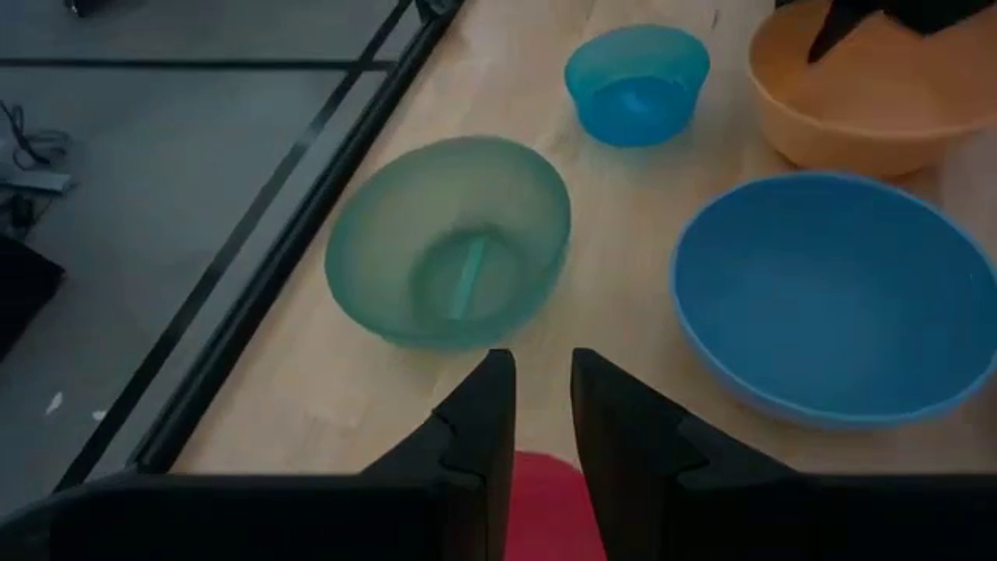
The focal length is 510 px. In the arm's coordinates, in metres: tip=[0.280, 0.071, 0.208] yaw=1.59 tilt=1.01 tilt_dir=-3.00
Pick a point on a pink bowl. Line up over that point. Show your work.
Pink bowl: at (549, 507)
Going straight down, the gripper lands at: (598, 548)
Offset right in the image: about -0.026 m
Offset up in the image: about 0.020 m
Image right, in the arm's axes = (cos(yaw), sin(yaw)) = (cos(1.59), sin(1.59)) = (-0.019, 1.000)
Image up, in the arm's axes = (-sin(yaw), cos(yaw)) = (-1.000, -0.019)
Move = offset right * image right + offset up * image up = -0.026 * (-0.019, 1.000) + 0.020 * (-1.000, -0.019) = (-0.020, -0.026) m
New position = tip + move = (0.280, 0.071) + (-0.020, -0.026) = (0.260, 0.045) m
Distance to move = sqrt((-0.020)^2 + (-0.026)^2) = 0.033 m
Lined up before moving (within 0.02 m)? 0.033 >= 0.02, so no
